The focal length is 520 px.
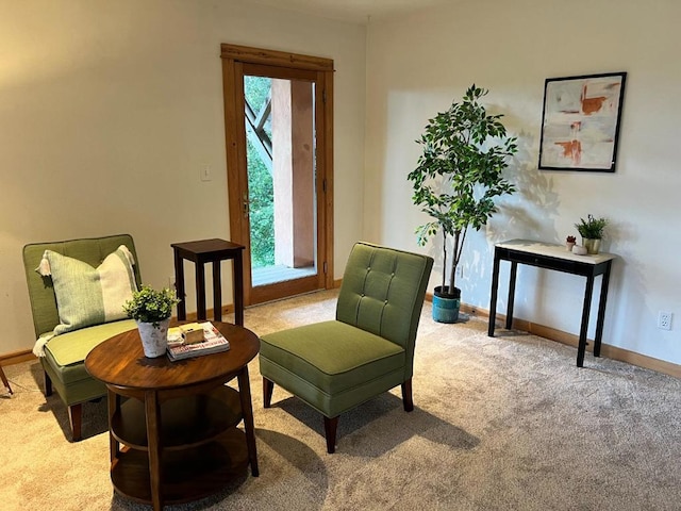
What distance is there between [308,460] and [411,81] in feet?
11.2

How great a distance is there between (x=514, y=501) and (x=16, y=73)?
3.54m

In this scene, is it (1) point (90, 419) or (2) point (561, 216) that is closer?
(1) point (90, 419)

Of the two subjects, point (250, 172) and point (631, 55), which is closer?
point (631, 55)

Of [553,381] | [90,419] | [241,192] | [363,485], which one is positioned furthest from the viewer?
[241,192]

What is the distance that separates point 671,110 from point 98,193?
146 inches

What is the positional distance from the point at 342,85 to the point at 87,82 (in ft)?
7.37

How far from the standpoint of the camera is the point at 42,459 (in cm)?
237

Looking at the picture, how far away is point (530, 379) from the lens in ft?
10.5

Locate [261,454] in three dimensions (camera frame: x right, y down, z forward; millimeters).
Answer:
(-370, 927, 2410)

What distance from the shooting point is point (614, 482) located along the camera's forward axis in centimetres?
224

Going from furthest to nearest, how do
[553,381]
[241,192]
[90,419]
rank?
1. [241,192]
2. [553,381]
3. [90,419]

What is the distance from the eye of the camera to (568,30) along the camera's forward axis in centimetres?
351

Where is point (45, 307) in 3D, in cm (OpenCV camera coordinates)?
(-165, 29, 288)

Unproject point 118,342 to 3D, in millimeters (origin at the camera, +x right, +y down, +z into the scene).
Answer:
(-981, 384, 2283)

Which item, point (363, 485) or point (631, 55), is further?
point (631, 55)

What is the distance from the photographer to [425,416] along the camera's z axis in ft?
9.04

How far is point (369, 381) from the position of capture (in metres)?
2.51

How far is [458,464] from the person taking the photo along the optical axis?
2348mm

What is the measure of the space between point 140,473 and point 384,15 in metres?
4.03

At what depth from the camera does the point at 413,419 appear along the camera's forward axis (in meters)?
2.72

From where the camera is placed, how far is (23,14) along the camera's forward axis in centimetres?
309

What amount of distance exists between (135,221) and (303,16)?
2.24m
